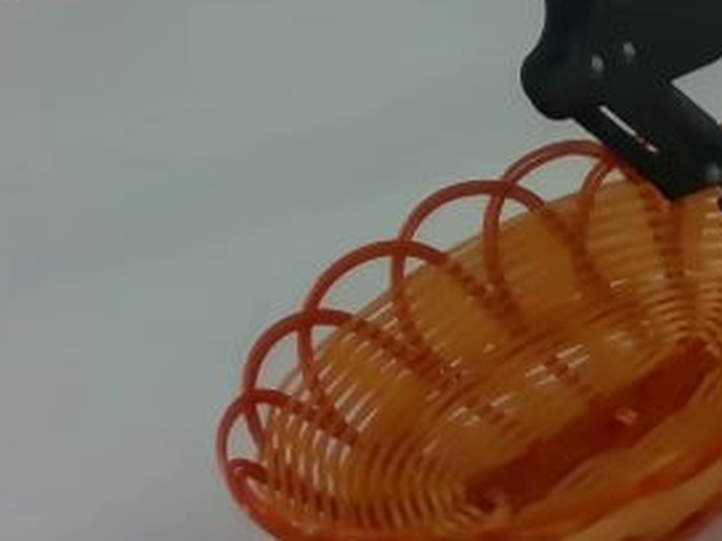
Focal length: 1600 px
Determine the distance from the surface at x=526, y=377 to the surface at x=513, y=436.
0.017 metres.

The surface at x=155, y=515 or the surface at x=495, y=86: which one is farther away from the camera?
The surface at x=495, y=86.

How far back from the lens is the surface at x=625, y=43?
0.317 metres.

In this picture, how far from the camera is the surface at x=625, y=176?
0.386 metres.

Work out how far the surface at x=526, y=377 is from the camera's viewpoint.
0.367 metres.

